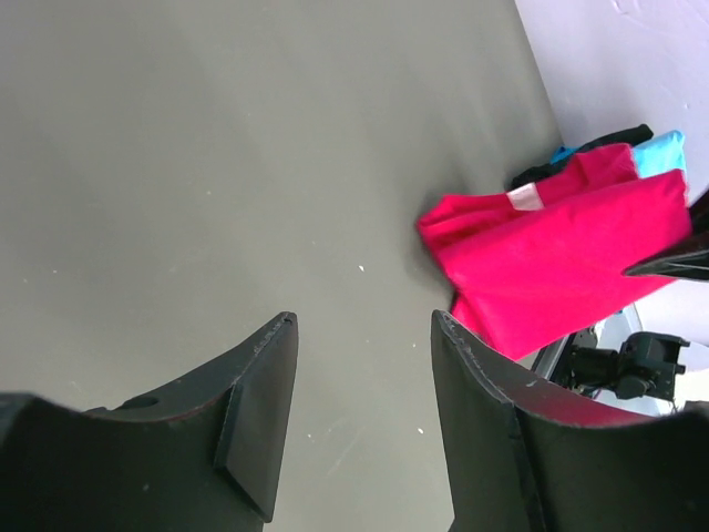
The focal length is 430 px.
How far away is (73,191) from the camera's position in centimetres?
26.0

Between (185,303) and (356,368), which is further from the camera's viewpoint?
(356,368)

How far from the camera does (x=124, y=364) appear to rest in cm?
27.3

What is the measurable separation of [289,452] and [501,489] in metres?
0.31

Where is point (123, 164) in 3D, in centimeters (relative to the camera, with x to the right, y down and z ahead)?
(-15.4, -6.6, 27.9)

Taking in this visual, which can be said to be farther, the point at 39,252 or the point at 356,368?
the point at 356,368

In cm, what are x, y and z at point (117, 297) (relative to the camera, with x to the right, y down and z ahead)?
(-15.4, 2.0, 27.3)

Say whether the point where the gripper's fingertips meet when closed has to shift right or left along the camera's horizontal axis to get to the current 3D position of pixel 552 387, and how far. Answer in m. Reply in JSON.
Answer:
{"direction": "right", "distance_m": 0.036}

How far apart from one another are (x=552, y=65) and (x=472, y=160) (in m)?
0.32

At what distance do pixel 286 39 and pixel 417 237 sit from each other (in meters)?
0.23

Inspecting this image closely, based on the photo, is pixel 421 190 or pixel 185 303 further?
pixel 421 190

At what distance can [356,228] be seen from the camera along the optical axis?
1.345ft

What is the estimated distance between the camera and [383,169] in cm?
44.1

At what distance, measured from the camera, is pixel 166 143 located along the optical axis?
0.979ft

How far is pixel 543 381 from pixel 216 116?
1.015 ft

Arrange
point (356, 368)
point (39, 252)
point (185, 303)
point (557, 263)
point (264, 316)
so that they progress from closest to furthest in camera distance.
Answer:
point (39, 252), point (185, 303), point (264, 316), point (356, 368), point (557, 263)

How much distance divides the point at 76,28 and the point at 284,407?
28.1cm

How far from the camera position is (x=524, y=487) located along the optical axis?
62mm

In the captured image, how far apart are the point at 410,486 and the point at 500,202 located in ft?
1.04

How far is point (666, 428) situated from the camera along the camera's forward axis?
0.122 feet

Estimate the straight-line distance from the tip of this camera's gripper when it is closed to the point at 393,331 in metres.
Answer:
0.29

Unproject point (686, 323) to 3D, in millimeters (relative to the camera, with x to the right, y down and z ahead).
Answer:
(636, 110, 835)

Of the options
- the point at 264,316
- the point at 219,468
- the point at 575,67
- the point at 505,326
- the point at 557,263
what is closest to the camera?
the point at 219,468

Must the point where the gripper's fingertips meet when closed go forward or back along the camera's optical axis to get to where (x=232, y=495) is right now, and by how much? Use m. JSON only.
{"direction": "back", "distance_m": 0.070}

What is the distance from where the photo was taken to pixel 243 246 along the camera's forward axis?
332 millimetres

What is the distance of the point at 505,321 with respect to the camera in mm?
502

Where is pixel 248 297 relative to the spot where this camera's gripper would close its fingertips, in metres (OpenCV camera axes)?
(-0.087, 0.005, 0.184)
